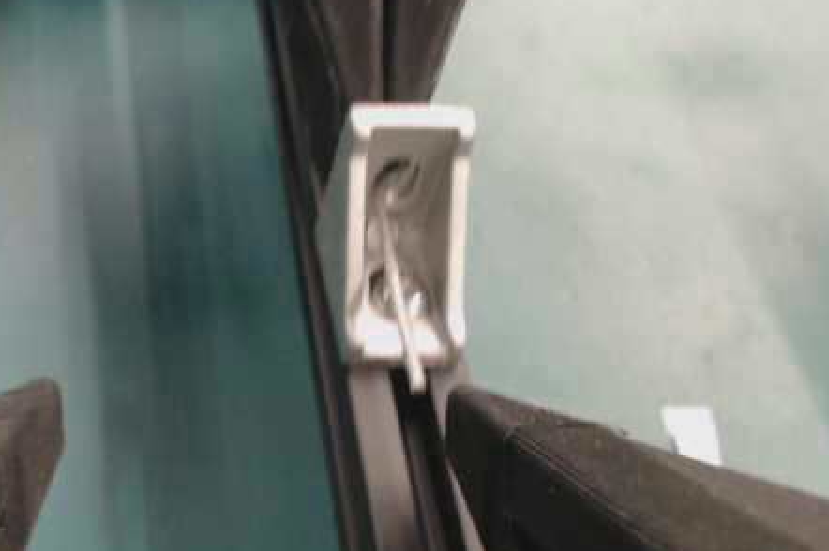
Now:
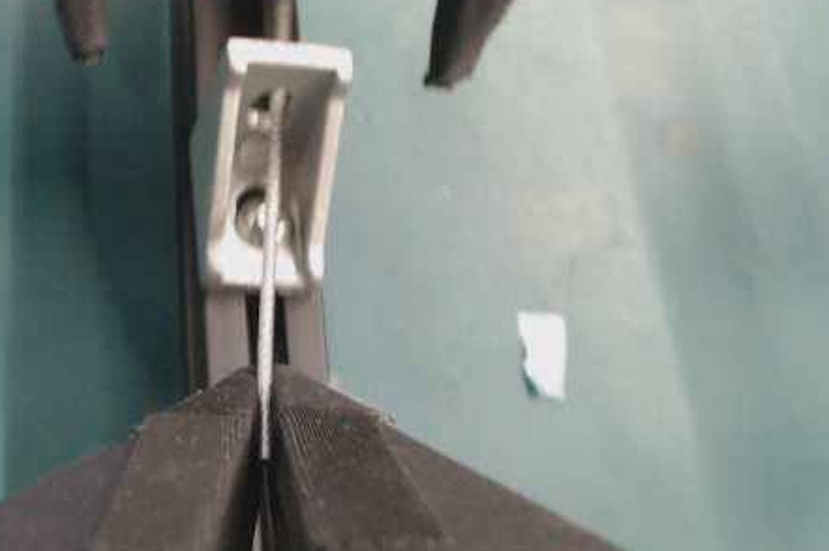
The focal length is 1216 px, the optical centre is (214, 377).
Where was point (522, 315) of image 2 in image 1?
[666, 409]
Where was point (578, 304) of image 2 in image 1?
[721, 395]
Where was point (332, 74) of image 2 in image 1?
[455, 132]
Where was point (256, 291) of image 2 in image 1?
[399, 362]
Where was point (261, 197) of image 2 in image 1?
[393, 273]
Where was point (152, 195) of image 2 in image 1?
[274, 315]
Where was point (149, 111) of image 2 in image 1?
[262, 240]
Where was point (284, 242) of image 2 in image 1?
[421, 314]
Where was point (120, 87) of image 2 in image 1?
[232, 220]
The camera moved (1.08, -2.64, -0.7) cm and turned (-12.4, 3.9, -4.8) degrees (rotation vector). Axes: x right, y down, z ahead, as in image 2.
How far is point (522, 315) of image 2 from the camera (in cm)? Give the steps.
Same point in image 1: (666, 409)
Lens distortion: small
With the camera's turn undone = (666, 409) rotated by (12.4, -3.9, 4.8) degrees = (586, 180)
Disparity in y = 180 - 315 = -135 px
Pixels from centre = 180 - 377 = -197 px
Depth = (focal length · move down - pixels from centre · move ahead) / disparity = (1216 · (-2.64) - (-197) · (-0.7)) / (-135) = (-3210.24 - 137.9) / (-135) = -3348.14 / (-135) = 24.8 cm
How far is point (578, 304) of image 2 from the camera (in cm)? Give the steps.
Same point in image 1: (721, 395)
Lens distortion: small
With the camera's turn undone = (721, 395) rotated by (12.4, -3.9, 4.8) degrees = (641, 171)
Disparity in y = 171 - 304 = -133 px
Pixels from centre = 171 - 377 = -206 px
Depth = (focal length · move down - pixels from centre · move ahead) / disparity = (1216 · (-2.64) - (-206) · (-0.7)) / (-133) = (-3210.24 - 144.2) / (-133) = -3354.44 / (-133) = 25.2 cm
